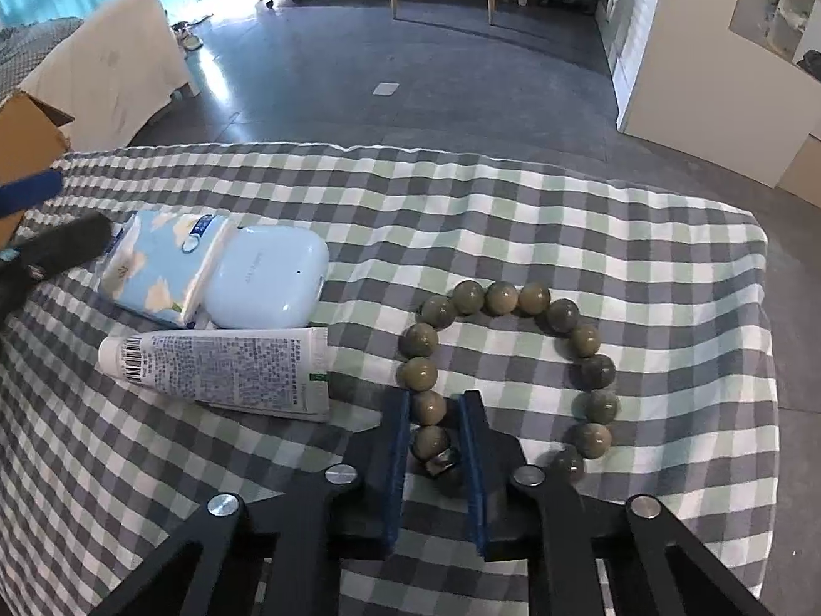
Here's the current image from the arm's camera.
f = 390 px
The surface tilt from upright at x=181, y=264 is 85°.
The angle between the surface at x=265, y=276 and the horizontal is 5°.
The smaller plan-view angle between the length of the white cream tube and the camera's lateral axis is 1°.
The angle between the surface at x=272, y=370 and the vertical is 67°.
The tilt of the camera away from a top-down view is 27°.
